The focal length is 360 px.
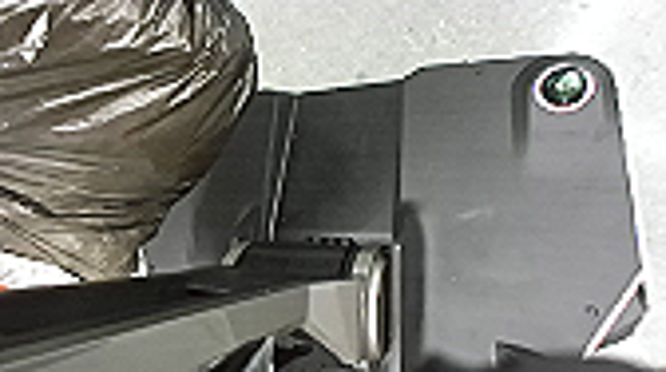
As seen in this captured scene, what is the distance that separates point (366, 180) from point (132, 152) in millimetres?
291

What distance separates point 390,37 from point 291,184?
1.384ft

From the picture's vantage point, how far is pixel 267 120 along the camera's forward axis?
525 mm

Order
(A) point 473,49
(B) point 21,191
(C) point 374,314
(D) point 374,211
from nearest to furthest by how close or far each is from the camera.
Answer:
(B) point 21,191 → (C) point 374,314 → (D) point 374,211 → (A) point 473,49

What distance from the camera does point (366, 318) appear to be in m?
0.32

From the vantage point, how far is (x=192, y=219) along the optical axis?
51.3 centimetres

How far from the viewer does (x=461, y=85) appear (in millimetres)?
398

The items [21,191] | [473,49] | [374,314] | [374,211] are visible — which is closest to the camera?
[21,191]

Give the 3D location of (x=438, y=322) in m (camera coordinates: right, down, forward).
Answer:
(0.104, 0.135, 0.352)

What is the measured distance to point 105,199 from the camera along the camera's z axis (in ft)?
0.92

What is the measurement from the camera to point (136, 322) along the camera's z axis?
145mm

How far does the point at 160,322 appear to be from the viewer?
149 millimetres

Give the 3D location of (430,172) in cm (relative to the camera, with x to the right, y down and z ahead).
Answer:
(10.6, -1.5, 38.6)

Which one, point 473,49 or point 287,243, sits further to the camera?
point 473,49

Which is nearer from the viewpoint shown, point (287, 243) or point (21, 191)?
point (21, 191)

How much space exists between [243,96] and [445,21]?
0.56 meters

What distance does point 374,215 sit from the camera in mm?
444

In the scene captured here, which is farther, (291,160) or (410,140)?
(291,160)

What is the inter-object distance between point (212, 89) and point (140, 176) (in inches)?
3.44

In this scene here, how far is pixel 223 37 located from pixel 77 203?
0.555 ft

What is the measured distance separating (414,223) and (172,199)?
0.784ft

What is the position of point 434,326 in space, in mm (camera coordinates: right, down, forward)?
(100, 139, 353)

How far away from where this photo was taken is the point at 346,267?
1.114 ft
